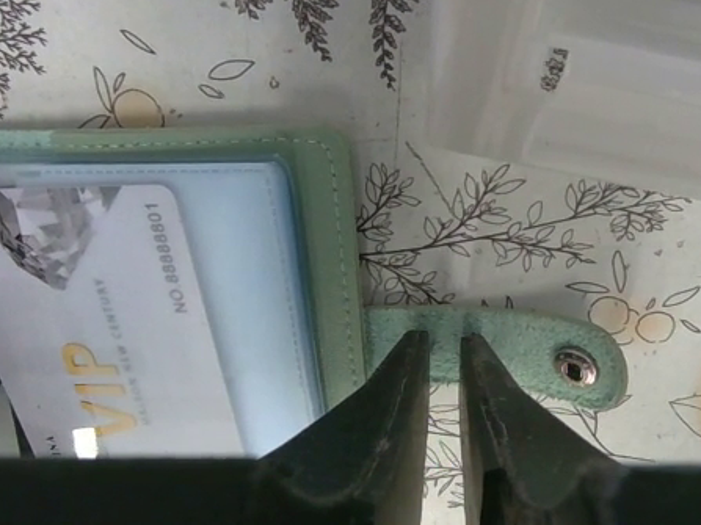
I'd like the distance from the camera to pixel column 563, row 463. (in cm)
7.4
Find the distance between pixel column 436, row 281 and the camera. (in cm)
14.4
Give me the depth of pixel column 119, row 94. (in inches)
5.5
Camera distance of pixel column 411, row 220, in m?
0.139
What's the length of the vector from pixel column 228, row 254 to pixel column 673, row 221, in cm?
9.0
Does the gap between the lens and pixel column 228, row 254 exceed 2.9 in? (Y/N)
Y
